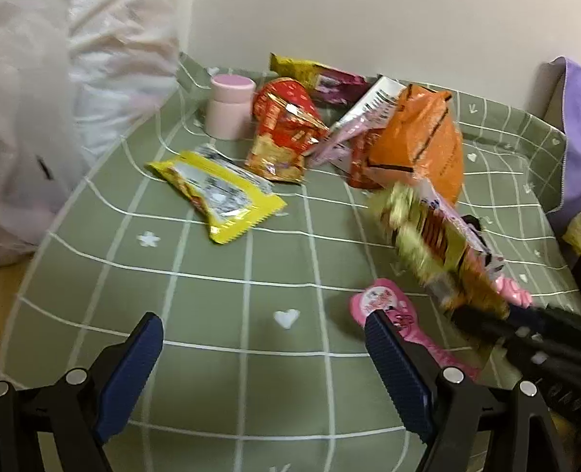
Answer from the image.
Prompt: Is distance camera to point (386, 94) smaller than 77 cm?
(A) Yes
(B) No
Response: (A) Yes

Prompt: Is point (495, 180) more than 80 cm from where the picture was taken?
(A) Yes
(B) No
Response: (B) No

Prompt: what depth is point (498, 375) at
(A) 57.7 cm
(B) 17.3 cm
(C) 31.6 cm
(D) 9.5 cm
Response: (B) 17.3 cm

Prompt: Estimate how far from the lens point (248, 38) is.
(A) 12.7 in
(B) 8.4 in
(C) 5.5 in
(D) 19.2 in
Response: (A) 12.7 in

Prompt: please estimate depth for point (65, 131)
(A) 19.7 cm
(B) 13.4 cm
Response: (B) 13.4 cm

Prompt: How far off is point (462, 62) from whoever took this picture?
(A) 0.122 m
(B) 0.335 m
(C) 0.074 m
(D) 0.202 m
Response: (B) 0.335 m

